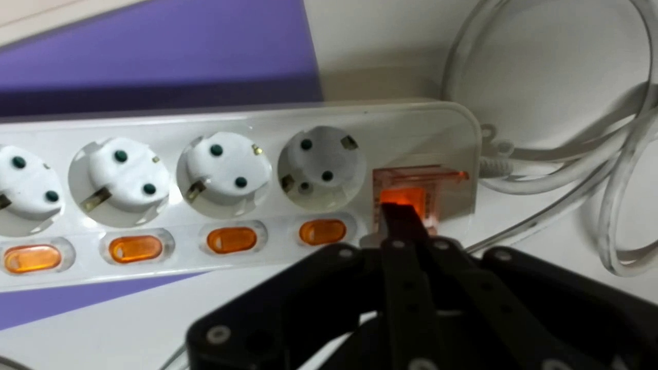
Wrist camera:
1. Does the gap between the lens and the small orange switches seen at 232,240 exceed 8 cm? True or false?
true
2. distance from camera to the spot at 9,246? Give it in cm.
16.0 cm
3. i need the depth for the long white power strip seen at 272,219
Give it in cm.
17.4 cm
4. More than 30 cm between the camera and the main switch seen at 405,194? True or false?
false
